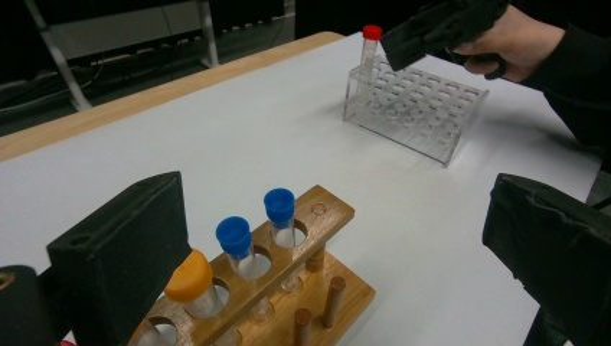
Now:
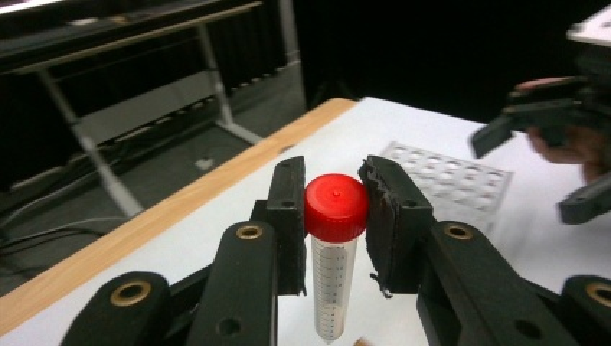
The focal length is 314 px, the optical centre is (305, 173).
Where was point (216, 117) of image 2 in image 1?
[202, 55]
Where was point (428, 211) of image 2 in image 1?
on the gripper
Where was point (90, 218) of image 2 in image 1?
hidden
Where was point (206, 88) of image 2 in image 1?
[194, 20]
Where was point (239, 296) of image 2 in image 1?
on the gripper
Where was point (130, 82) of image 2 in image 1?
[110, 0]
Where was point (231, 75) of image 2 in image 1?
[222, 15]
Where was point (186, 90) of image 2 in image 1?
[172, 18]
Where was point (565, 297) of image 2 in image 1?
on the gripper
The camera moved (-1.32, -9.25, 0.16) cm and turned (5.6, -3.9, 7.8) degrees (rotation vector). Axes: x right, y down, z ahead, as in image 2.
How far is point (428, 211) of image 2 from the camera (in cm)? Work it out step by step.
In image 1: it moves with the camera, so can't triangulate
Estimated depth ≈ 7.3 cm
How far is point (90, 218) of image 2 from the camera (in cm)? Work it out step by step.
In image 1: hidden, so can't triangulate
Estimated depth ≈ 149.5 cm
